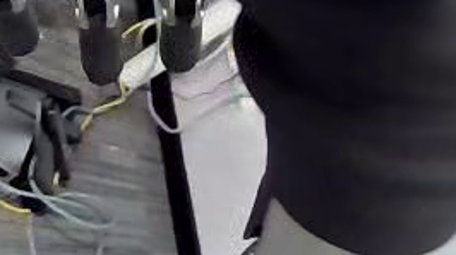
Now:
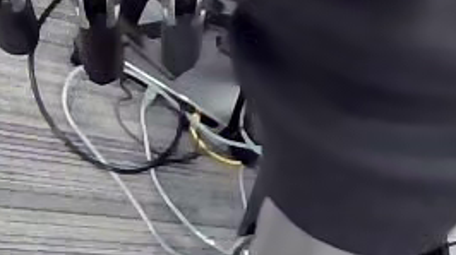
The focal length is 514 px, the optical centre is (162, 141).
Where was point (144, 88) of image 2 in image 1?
out of view
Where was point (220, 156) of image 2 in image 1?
[10, 205]
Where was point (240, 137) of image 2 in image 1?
[29, 187]
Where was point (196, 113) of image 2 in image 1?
out of view
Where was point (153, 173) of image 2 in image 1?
out of view
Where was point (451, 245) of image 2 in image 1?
out of view
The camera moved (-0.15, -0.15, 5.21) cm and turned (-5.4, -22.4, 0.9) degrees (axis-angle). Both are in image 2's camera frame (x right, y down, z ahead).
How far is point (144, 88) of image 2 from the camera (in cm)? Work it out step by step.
In image 1: out of view, so can't triangulate
Depth by eye ≈ 70.2 cm
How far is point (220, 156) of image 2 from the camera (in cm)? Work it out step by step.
In image 1: (10, 205)
Lens distortion: small
Corrected for the turn = (10, 205) rotated by (5.4, 22.4, -0.9) degrees = (216, 155)
Shift in x = 216 − 220 = -4 px, too small to triangulate
Depth by eye ≈ 71.5 cm
